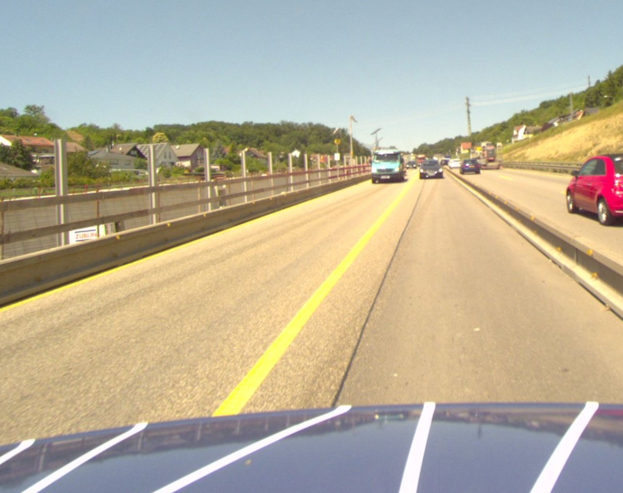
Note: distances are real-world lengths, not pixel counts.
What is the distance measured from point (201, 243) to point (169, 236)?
1.15 meters

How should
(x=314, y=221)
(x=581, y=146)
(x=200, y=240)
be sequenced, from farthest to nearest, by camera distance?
(x=581, y=146) → (x=314, y=221) → (x=200, y=240)

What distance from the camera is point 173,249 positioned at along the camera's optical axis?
33.9ft

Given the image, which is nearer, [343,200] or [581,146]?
[343,200]

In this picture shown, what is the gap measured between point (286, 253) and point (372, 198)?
457 inches

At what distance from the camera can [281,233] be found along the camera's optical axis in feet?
39.8

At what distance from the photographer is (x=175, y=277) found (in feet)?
27.1

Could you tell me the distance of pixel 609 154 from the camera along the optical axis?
3371 centimetres

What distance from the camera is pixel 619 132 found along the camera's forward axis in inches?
1484

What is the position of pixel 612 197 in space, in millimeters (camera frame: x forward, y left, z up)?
(8232, -5783, 848)

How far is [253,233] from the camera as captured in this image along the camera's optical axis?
12512 millimetres

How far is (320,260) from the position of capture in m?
8.49

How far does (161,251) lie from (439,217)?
6.73 metres

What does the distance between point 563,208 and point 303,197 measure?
1019 centimetres

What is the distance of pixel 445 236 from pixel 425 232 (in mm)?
804

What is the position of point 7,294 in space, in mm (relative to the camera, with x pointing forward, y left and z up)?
(7002, 3458, -472)

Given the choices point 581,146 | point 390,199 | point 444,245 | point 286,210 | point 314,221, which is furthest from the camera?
point 581,146

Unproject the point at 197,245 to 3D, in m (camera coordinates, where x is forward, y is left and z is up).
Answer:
(11.09, 2.21, 0.08)

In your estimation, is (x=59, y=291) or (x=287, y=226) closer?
(x=59, y=291)

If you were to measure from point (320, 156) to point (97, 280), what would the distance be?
43684 mm

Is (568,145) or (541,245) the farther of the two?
(568,145)

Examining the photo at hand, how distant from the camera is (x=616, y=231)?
882 centimetres

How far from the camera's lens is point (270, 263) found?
28.4 feet
